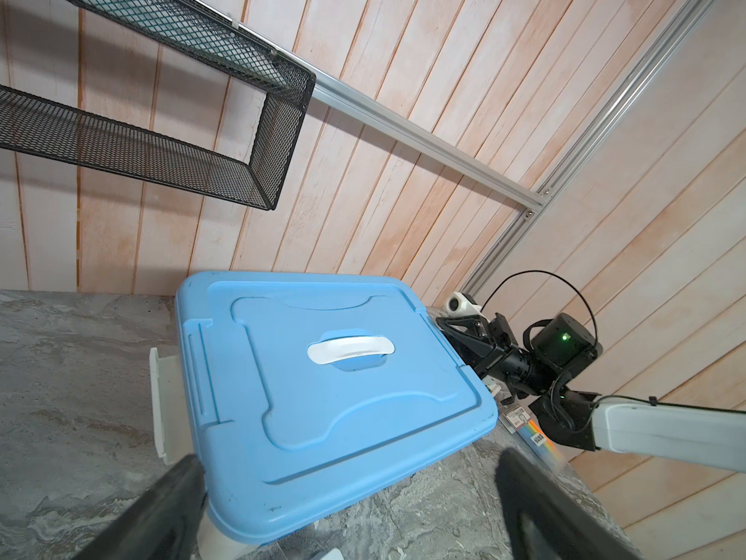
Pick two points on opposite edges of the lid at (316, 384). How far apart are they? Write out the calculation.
Actual size ≈ 23.6 cm
Opposite edges: (264, 273), (368, 495)
Apparent size = √((368 - 264)² + (495 - 273)²) = 245 px
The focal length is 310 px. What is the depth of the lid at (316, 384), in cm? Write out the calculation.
Depth = focal length × actual size / apparent size = 310 × 23.6 / 245 = 29.9 cm
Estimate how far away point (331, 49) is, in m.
0.42
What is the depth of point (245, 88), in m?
0.40
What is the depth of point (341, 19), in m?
0.41
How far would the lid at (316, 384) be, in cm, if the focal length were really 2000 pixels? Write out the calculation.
Depth = focal length × actual size / apparent size = 2000 × 23.6 / 245 = 192.7 cm
